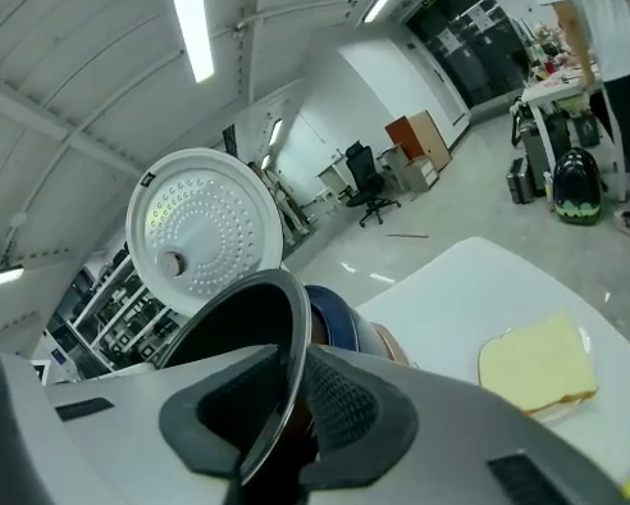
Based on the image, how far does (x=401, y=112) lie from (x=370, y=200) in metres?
1.441

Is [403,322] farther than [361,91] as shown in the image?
No

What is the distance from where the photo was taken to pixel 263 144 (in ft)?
13.787

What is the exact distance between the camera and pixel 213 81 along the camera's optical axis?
176.6 centimetres

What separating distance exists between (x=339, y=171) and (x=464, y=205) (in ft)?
9.175

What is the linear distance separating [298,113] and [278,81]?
41.70 inches

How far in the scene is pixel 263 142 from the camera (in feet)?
13.769

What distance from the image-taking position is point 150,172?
21.9 cm

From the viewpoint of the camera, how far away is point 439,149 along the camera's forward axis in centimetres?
250.2

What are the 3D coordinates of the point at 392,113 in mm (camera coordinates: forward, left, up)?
(2362, -1154, 1973)

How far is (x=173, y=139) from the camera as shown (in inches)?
85.46

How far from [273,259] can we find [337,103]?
3.650 metres

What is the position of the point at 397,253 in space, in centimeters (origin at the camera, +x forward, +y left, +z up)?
(183.4, -80.4, -0.7)

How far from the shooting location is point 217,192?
25.0 centimetres

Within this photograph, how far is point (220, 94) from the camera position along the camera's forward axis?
6.895 feet

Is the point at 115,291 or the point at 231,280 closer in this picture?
the point at 231,280

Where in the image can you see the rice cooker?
[337,312]

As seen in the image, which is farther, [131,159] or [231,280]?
[131,159]
